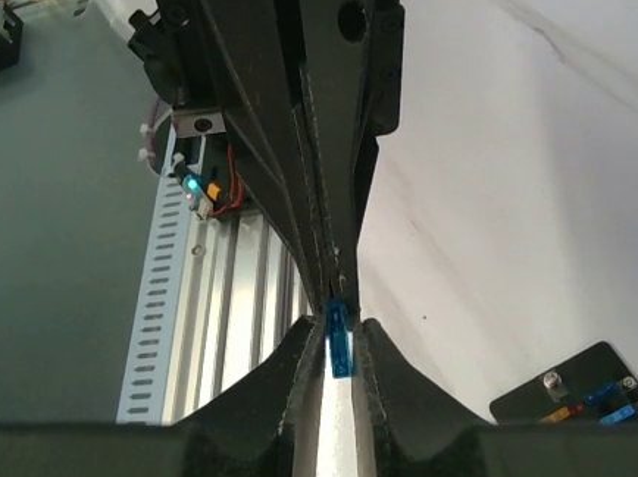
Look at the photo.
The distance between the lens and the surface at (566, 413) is 31cm.
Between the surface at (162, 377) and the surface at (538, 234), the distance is 30cm.
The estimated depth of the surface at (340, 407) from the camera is 39cm.
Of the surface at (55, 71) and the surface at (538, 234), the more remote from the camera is the surface at (55, 71).
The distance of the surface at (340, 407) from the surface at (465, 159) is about 22cm.
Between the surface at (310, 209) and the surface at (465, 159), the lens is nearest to the surface at (310, 209).
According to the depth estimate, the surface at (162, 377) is 45cm from the camera.
